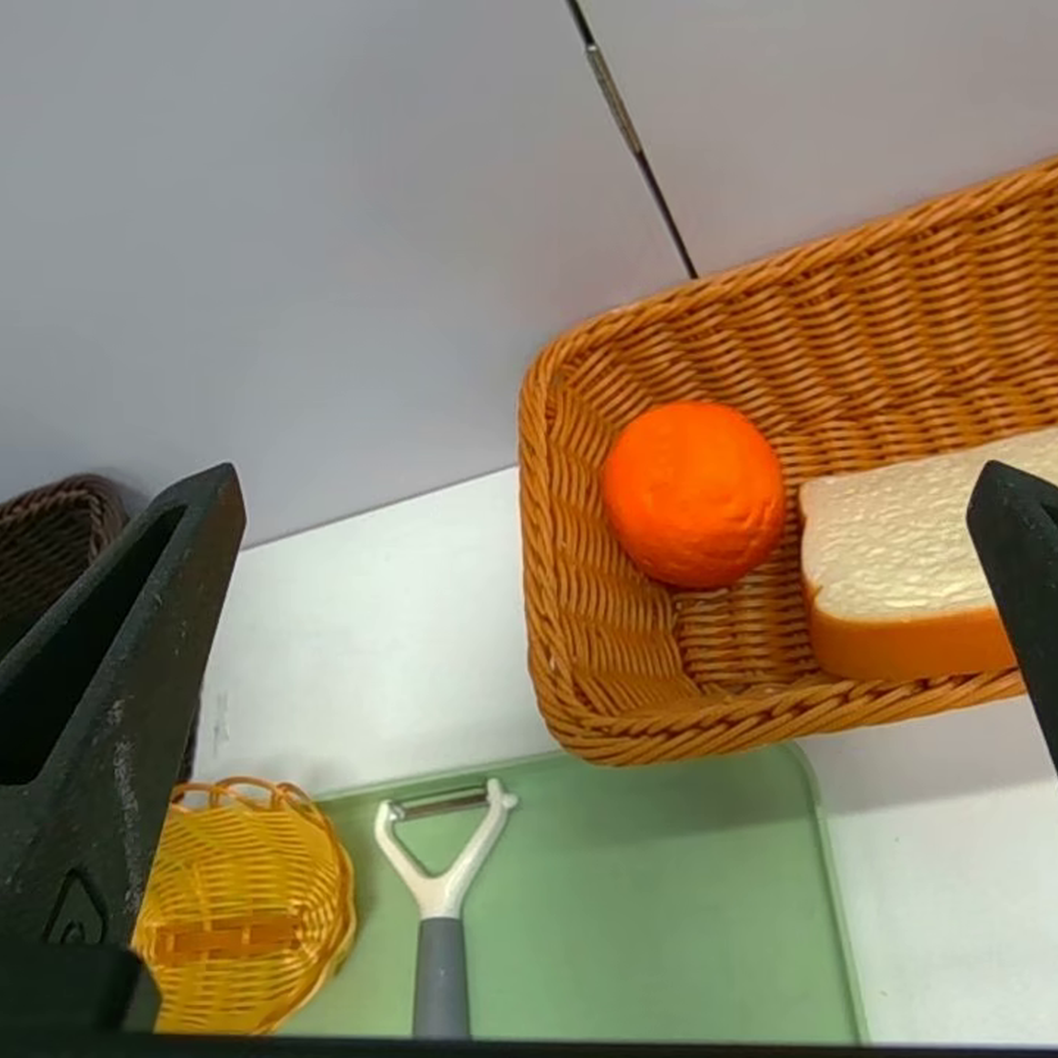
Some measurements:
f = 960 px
Query: In the wrist camera image, does the bread slice need to be moved right or left to be at the orange located at (692, 465)?
Result: left
Query: Compared with 3 cm, is the orange located at (692, 465) wider?
Result: Yes.
Query: For moving the orange located at (692, 465) to the bread slice, state the direction in the image: up or down.
Result: down
